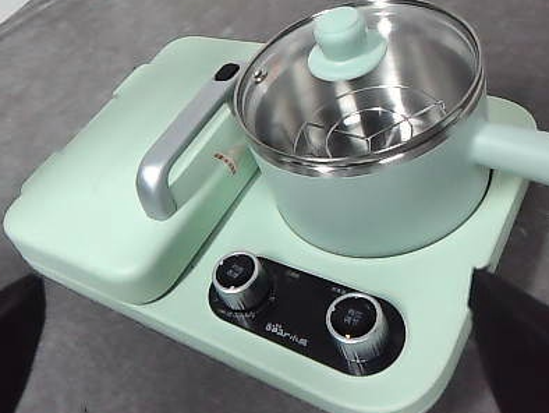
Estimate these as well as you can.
Can u tell how long the lid at [361, 87] is
Answer in mm.
Answer: 150mm
How far from the camera would you say the lid at [361, 87] is? Answer in mm.
Answer: 399mm
